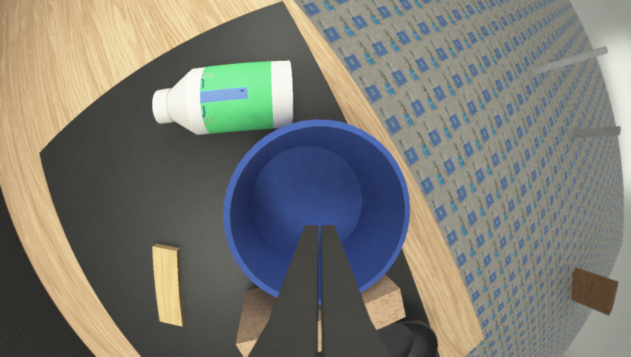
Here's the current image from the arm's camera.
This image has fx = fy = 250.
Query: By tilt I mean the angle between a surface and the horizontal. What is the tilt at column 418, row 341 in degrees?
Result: 40°
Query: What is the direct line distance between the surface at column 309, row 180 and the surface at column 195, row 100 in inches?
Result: 4.8 inches
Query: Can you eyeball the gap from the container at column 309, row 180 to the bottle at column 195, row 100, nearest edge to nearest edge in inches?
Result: 0.3 inches
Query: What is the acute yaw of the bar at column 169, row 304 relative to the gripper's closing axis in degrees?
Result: 83°
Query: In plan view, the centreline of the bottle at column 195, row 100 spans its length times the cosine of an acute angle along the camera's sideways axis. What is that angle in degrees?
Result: 4°
